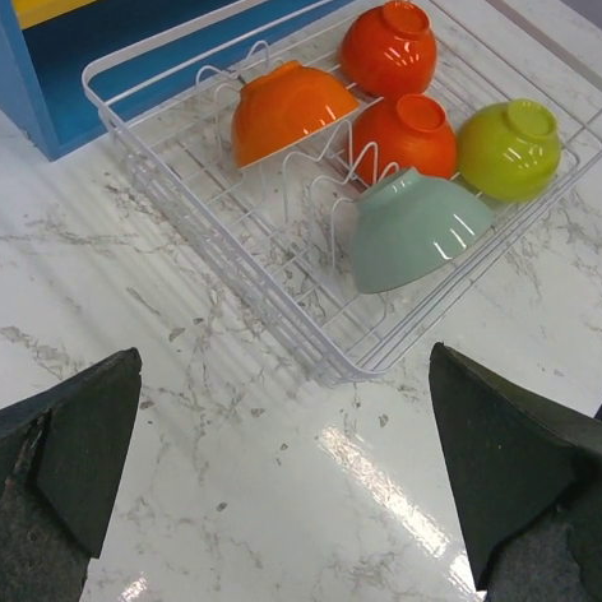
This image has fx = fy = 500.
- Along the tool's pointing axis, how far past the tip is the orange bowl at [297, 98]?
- 29.0 centimetres.
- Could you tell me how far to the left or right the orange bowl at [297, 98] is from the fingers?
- Right 0.9 centimetres.
